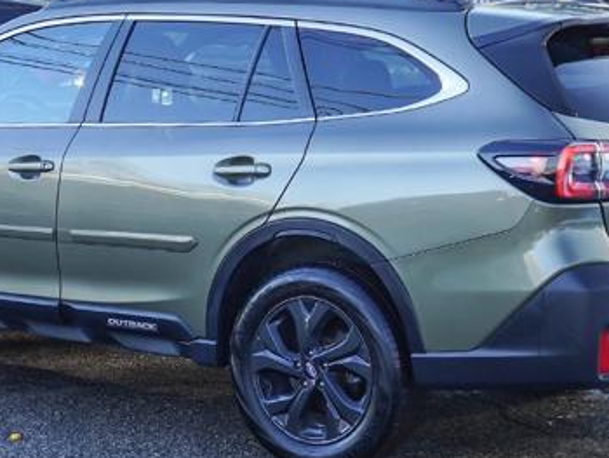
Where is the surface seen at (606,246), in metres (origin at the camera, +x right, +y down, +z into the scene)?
(0.98, 0.06, 4.26)

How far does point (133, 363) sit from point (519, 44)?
2.73m

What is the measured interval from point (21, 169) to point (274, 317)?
129 cm

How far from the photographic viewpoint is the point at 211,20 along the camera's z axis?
16.8ft

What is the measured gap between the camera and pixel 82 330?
5.31m

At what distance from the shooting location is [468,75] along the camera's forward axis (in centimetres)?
450

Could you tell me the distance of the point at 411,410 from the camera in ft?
18.3

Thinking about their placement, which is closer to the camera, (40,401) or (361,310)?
(361,310)

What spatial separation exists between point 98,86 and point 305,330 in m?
1.39

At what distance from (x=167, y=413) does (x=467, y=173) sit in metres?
1.90

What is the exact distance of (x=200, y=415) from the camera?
5520mm

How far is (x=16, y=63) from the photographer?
5.58m

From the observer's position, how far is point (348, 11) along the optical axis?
4.83 meters

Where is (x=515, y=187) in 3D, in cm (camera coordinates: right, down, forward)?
(69, -14, 426)

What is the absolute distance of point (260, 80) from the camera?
4.92m

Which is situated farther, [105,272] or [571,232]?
[105,272]

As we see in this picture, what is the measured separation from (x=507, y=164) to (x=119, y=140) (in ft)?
5.37

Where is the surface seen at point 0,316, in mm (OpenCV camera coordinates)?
(-1295, 372, 5503)

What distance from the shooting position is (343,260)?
4695mm

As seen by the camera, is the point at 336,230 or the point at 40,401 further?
the point at 40,401

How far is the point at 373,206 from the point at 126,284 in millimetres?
1159
